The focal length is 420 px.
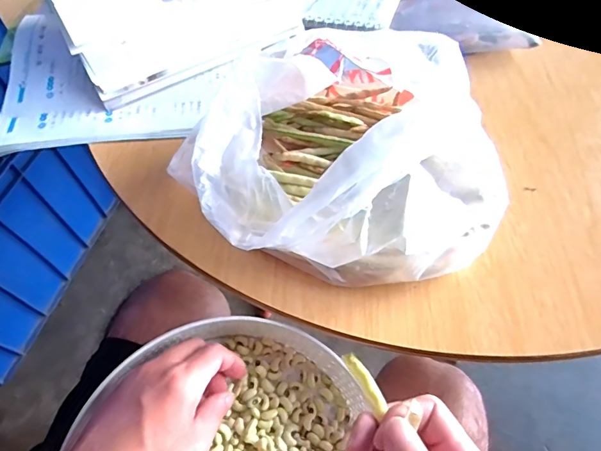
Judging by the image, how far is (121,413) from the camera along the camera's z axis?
271 mm

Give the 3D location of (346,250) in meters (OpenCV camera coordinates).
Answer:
(0.033, 0.018, 0.305)

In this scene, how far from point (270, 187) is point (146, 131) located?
21.3 cm

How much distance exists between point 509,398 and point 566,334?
0.571 meters

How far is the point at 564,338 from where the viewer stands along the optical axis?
13.00 inches

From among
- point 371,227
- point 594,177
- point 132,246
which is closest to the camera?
point 371,227

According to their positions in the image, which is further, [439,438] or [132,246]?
[132,246]

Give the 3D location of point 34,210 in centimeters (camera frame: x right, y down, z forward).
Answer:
(-50.7, -2.9, 79.5)

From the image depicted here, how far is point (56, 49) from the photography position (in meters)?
0.511

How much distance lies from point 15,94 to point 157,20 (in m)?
0.188

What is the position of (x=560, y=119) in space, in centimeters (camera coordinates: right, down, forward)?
(30.0, -12.2, 48.0)

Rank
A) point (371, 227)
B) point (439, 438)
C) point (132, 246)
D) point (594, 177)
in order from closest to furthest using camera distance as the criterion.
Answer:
point (439, 438) → point (371, 227) → point (594, 177) → point (132, 246)

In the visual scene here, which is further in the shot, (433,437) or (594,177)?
(594,177)

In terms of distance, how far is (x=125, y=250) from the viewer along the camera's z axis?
958 mm

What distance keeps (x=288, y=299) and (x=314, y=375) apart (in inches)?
3.44

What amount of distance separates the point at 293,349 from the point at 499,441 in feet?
1.999

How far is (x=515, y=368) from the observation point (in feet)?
2.732

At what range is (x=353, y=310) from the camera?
34.2 cm

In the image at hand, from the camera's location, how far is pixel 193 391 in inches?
11.34

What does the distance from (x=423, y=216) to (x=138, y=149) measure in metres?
0.305

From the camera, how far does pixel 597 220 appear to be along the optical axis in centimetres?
39.4

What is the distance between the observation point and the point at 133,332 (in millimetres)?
385

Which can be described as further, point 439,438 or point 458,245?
point 458,245
